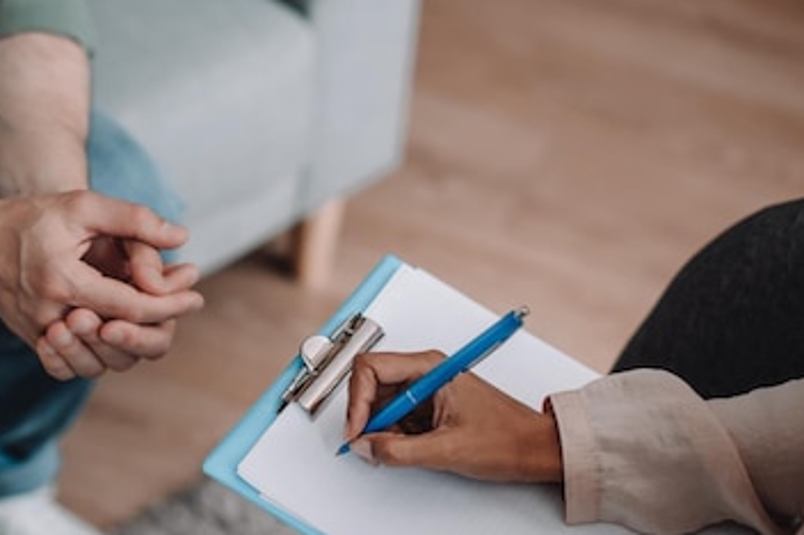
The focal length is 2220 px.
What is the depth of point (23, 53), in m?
1.497
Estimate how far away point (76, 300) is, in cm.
135.0
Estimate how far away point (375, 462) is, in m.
1.215
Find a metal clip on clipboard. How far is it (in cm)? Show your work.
Location: (330, 362)
Opposite edges: (279, 412), (368, 318)
Size in the image = sqrt((368 - 279)^2 + (412 - 318)^2) = 129 px
Physical size: about 7.2 cm
Depth = focal length * physical size / size in the image = 2220 * 7.2 / 129 = 123.9 cm
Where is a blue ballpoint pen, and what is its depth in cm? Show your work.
Location: (444, 373)
Opposite edges: (336, 453), (528, 309)
Size in the image = sqrt((528 - 336)^2 + (453 - 309)^2) = 240 px
Physical size: about 13.0 cm
Depth = focal length * physical size / size in the image = 2220 * 13.0 / 240 = 120.2 cm
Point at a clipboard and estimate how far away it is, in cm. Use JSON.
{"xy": [501, 517], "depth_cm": 121.0}
